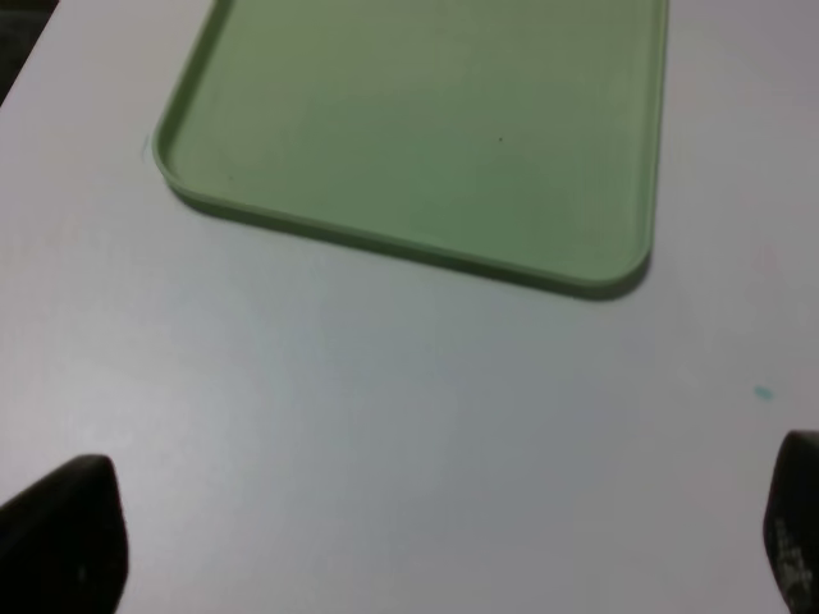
Can you confirm the tray located at column 470, row 134 lies to the right of the end effector? Yes
remaining fingertip advance to the tray located at column 470, row 134, in cm? 35.6 cm
